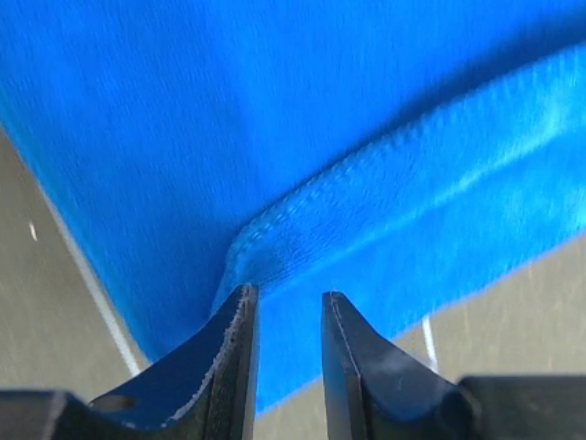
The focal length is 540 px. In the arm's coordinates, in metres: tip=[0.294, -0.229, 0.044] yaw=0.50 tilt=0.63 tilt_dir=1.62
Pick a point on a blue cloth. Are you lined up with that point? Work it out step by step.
Blue cloth: at (377, 99)
Where the gripper would land if it went straight down: (271, 273)
Error right in the image ~ 0.036 m
Error up in the image ~ 0.051 m
Image right, in the arm's axes = (cos(yaw), sin(yaw)) = (cos(0.50), sin(0.50)) = (0.878, 0.479)
Image up, in the arm's axes = (-sin(yaw), cos(yaw)) = (-0.479, 0.878)
Move = error right * image right + error up * image up = 0.036 * (0.878, 0.479) + 0.051 * (-0.479, 0.878) = (0.007, 0.062) m
Target = tip + move = (0.294, -0.229) + (0.007, 0.062) = (0.301, -0.167) m
Distance to move = sqrt(0.007**2 + 0.062**2) = 0.062 m
Lined up (within 0.02 m)? 0.062 >= 0.02, so no
